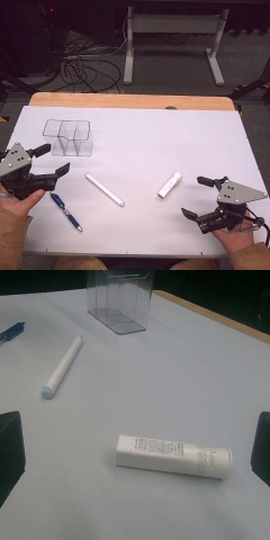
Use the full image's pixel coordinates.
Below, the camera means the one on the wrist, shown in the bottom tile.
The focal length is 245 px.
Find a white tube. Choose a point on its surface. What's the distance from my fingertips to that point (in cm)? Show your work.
Where the fingertips would meet: pixel (130, 418), depth: about 11.2 cm
White tube: pixel (175, 456), depth: about 18.7 cm
Forward = object depth - fingertip depth = 18.7 - 11.2 = 7.5 cm
Right of the fingertips: about 4.0 cm
Down from the fingertips: about 3.3 cm
Distance = sqrt(forward^2 + right^2 + down^2) = sqrt(7.5^2 + 4.0^2 + 3.3^2) = 9.1 cm
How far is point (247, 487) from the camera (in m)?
0.194
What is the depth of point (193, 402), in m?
0.276
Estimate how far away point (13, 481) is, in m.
0.079
